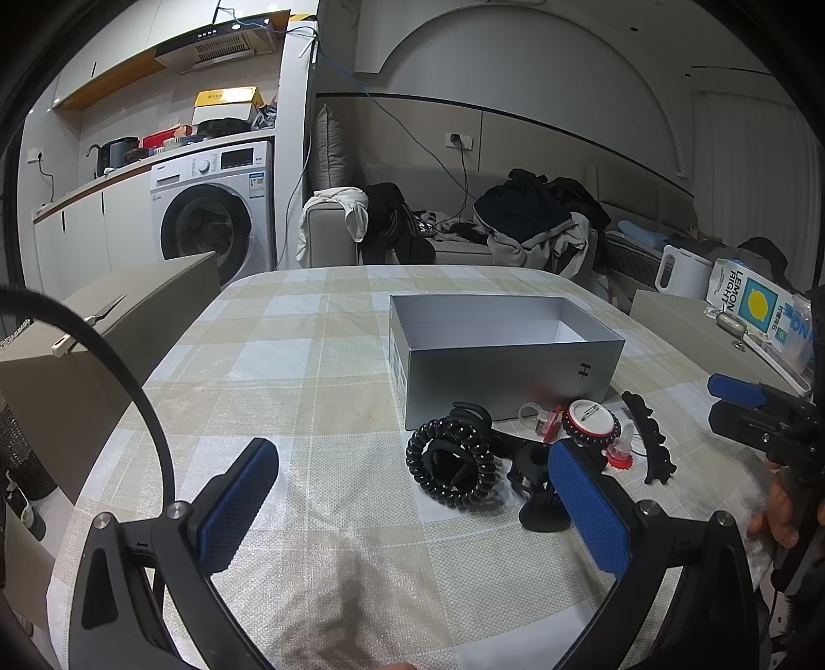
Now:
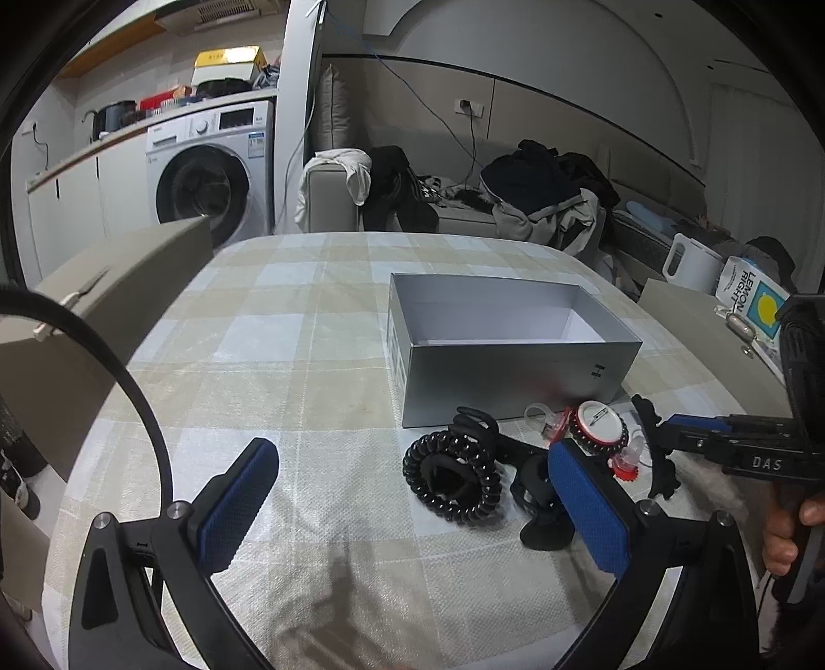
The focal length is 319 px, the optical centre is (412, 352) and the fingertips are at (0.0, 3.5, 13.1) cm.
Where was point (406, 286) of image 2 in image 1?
[403, 304]
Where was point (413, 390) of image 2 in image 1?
[413, 390]
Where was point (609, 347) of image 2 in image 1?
[592, 346]
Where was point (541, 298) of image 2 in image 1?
[529, 311]
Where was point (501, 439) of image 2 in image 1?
[497, 435]
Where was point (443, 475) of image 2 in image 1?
[444, 464]
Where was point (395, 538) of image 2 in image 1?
[401, 525]
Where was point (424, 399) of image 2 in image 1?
[423, 401]
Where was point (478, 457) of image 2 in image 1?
[472, 437]
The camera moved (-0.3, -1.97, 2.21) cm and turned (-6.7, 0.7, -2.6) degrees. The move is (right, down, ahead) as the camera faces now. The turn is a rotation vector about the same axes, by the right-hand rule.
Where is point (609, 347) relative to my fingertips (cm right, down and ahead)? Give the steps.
In image 1: (592, 346)
Lens distortion: significant, but it mostly cancels in the depth
Without the rotation = (592, 346) rotated by (6.7, -0.7, 2.6) degrees = (589, 317)
Parallax in y = 317 - 347 = -30 px
Pixels from centre = 317 - 352 = -35 px
Depth = (focal length · move down - pixels from centre · move ahead) / parallax = (319 · (-1.97) - (-35) · 2.21) / (-30) = (-628.43 - (-77.35)) / (-30) = -551.08 / (-30) = 18.4 cm
Right of the camera ≈ 13.2 cm
Down from the camera ≈ -0.3 cm
From the fingertips = (right, down, depth) - fingertips = (13.2, -0.3, 18.4) - (0.0, 3.5, 13.1) = (13.2, -3.8, 5.3) cm
Would closing now pinch that exact spot? no
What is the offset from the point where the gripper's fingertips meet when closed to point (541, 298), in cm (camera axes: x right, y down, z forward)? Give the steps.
In image 1: (529, 311)
Lens distortion: too large to triangulate
Depth ≈ 27.3 cm
Right of the camera ≈ 11.8 cm
Down from the camera ≈ -4.9 cm
From the fingertips = (right, down, depth) - fingertips = (11.8, -4.9, 27.3) - (0.0, 3.5, 13.1) = (11.8, -8.4, 14.2) cm
Would closing now pinch that exact spot? no
